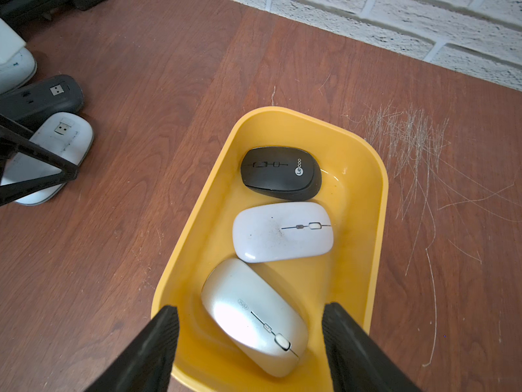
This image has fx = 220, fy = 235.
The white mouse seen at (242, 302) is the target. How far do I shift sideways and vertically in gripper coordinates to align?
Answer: 1.0 centimetres to the left and 9.0 centimetres down.
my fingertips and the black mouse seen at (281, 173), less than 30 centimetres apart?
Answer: Yes.
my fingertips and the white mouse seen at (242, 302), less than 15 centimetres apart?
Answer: Yes.
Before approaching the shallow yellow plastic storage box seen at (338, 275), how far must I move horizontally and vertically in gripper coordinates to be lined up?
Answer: 9.1 centimetres to the right and 9.1 centimetres down.
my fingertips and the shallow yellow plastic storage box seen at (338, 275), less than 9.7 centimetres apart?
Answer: No.
